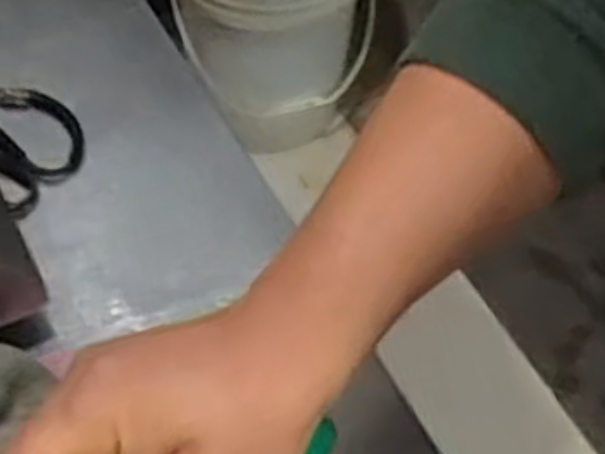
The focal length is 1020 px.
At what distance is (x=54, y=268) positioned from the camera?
0.599 m

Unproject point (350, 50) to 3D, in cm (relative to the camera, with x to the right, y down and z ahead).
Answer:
(7.4, -26.9, 153.7)

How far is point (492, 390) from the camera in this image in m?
1.299

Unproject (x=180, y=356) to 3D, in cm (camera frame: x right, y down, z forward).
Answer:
(-4.1, 4.3, 34.8)

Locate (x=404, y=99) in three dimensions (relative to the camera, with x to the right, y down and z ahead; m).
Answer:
(0.041, -0.052, 0.411)

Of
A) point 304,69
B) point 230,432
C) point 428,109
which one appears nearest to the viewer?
point 230,432

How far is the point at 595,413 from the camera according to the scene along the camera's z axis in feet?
4.707

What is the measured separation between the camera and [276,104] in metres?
1.581

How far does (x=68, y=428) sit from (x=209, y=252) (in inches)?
11.26

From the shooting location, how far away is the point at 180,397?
1.118ft

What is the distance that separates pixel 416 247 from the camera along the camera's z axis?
38.2 cm

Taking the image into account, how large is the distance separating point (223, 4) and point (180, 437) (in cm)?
109.9

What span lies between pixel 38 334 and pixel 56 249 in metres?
0.057

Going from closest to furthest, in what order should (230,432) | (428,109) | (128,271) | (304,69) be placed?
1. (230,432)
2. (428,109)
3. (128,271)
4. (304,69)

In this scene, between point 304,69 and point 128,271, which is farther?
point 304,69

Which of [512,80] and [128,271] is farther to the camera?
[128,271]

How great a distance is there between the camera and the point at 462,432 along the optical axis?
1281mm

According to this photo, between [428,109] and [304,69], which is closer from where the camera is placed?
[428,109]

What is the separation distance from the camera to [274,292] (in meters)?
0.382

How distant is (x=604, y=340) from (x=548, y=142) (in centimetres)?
116.3

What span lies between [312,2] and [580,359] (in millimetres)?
648

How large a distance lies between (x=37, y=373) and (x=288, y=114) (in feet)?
3.753

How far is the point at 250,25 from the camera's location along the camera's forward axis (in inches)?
55.76
